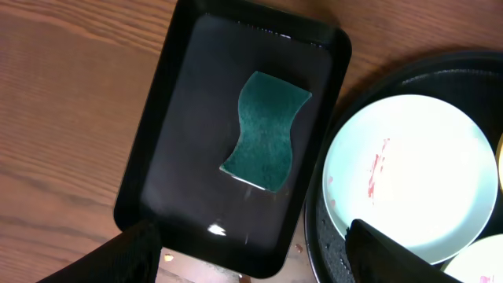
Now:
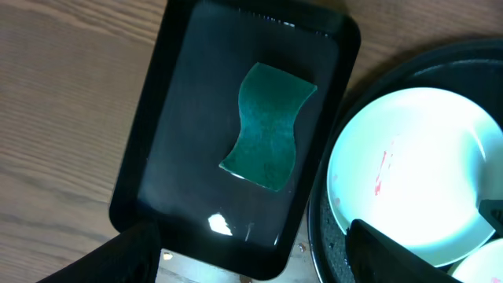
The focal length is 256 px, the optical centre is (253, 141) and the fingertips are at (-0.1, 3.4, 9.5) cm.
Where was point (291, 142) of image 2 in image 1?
[287, 146]
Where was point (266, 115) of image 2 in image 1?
[265, 120]
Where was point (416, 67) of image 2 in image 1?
[403, 76]
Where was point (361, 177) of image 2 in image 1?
[355, 179]
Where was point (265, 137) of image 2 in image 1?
[263, 140]
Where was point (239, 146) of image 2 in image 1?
[238, 149]
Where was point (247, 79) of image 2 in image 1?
[247, 86]
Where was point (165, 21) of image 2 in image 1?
[170, 33]
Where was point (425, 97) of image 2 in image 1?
[413, 103]
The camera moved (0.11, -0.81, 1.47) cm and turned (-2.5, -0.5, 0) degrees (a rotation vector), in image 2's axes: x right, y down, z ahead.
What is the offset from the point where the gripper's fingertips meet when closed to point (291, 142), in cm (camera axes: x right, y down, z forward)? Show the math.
Match in image 1: (287, 146)
Lens distortion: small
With the camera's turn undone = (287, 146) rotated by (2.5, 0.5, 0) degrees = (289, 135)
Disparity in y = 135 − 142 = -7 px, too small to triangulate
Depth ≈ 25.7 cm
Right of the camera = (x − centre x) × depth ÷ focal length = (291 − 253) × 25.7 ÷ 256 = 3.8 cm
Down from the camera = (y − centre y) × depth ÷ focal length = (142 − 141) × 25.7 ÷ 256 = 0.1 cm
From the fingertips = (right, down, depth) − fingertips = (3.8, 0.1, 25.7) − (-0.1, 3.4, 9.5) = (3.9, -3.3, 16.2) cm
Between the fingers? no
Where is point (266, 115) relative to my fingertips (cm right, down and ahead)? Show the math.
Match in image 1: (265, 120)
Lens distortion: small
With the camera's turn undone = (265, 120) rotated by (2.5, 0.5, 0) degrees = (267, 109)
Disparity in y = 109 − 115 = -6 px, too small to triangulate
Depth ≈ 25.4 cm
Right of the camera = (x − centre x) × depth ÷ focal length = (266 − 253) × 25.4 ÷ 256 = 1.3 cm
Down from the camera = (y − centre y) × depth ÷ focal length = (115 − 141) × 25.4 ÷ 256 = -2.6 cm
From the fingertips = (right, down, depth) − fingertips = (1.3, -2.6, 25.4) − (-0.1, 3.4, 9.5) = (1.4, -6.0, 15.9) cm
Between the fingers? no
